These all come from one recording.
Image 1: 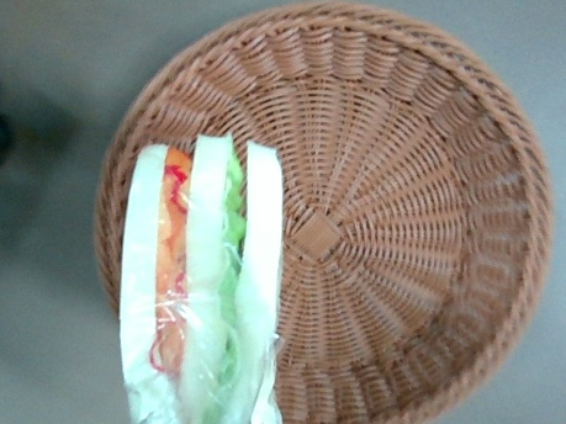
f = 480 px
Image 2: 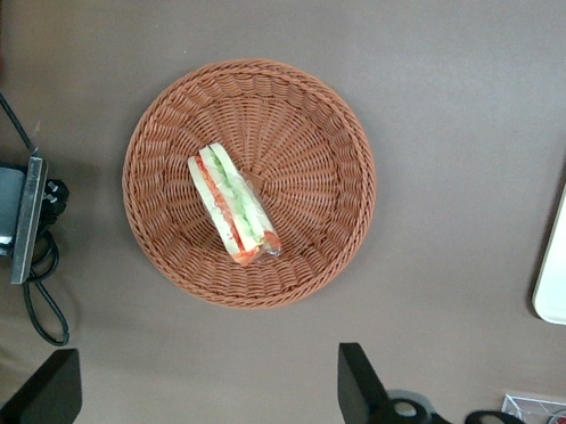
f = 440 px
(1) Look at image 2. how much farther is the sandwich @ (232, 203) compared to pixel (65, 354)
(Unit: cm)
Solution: 34.4 centimetres
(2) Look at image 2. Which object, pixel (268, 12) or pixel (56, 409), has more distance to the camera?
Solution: pixel (268, 12)
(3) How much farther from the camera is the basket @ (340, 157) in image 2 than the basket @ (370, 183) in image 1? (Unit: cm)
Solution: 20.0 centimetres
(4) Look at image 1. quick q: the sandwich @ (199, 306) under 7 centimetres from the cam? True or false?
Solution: false
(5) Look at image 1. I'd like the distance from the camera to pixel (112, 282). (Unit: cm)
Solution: 32.2 centimetres
